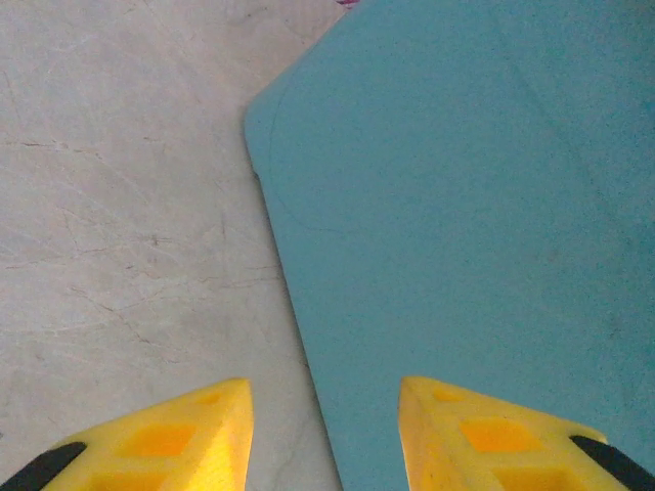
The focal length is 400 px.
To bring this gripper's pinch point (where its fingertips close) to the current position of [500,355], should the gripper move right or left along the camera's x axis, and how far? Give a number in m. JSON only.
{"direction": "right", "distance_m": 0.059}

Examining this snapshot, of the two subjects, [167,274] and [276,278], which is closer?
[167,274]

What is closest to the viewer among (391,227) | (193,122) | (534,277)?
(534,277)

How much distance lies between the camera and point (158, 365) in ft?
0.519

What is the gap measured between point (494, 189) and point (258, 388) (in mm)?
135

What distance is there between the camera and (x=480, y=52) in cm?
12.5

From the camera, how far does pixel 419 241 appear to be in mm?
151

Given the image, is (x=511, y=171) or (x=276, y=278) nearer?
(x=511, y=171)

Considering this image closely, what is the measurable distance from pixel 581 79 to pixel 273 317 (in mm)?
158

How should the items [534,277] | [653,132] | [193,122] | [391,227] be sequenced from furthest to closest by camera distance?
1. [193,122]
2. [391,227]
3. [534,277]
4. [653,132]

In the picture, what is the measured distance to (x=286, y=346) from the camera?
206 mm

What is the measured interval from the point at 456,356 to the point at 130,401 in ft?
0.399

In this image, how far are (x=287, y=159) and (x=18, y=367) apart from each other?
0.432ft

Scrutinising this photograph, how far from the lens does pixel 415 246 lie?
0.152 meters

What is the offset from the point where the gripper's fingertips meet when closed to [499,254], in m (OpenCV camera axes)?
(0.057, -0.033, 0.037)

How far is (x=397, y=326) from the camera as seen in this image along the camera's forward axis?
0.162m

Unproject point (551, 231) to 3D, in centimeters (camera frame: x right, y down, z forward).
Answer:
(6.8, -0.5, 11.9)

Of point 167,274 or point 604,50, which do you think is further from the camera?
point 167,274

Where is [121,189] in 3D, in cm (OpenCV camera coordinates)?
(-8.1, -2.3, 16.2)

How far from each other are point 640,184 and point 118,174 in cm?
17.7

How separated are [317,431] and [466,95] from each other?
0.566 feet

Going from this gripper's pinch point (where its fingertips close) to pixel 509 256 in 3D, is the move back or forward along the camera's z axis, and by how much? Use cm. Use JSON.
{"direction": "forward", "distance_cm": 3.5}

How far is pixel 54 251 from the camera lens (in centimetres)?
14.1

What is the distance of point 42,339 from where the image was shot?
0.133 m

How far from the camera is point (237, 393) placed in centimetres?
8.1

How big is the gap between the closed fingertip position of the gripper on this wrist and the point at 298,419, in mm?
121

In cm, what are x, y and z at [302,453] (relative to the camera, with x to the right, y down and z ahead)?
(-1.0, 10.3, 19.9)
